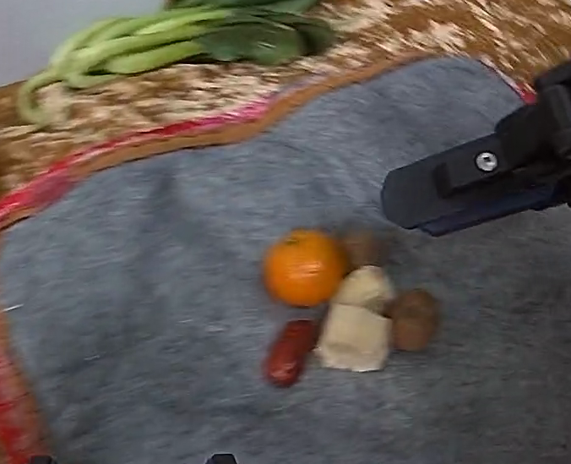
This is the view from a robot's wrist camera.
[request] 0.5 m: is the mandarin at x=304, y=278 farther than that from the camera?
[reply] no
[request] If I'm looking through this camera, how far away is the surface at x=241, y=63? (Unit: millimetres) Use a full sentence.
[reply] The surface at x=241, y=63 lies at roughly 366 mm from the camera.
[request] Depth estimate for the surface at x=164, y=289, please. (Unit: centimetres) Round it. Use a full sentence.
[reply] Seen from the camera, the surface at x=164, y=289 lies at a depth of 22 cm.
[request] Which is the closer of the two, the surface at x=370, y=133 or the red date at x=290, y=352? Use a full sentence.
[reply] Of the surface at x=370, y=133 and the red date at x=290, y=352, the one in front from the camera's view is the red date at x=290, y=352.
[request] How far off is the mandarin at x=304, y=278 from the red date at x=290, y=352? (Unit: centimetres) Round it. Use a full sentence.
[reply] Between the red date at x=290, y=352 and the mandarin at x=304, y=278, the distance is 3 cm.
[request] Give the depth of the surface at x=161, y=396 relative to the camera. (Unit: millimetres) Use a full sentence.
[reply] The camera is separated from the surface at x=161, y=396 by 189 mm.
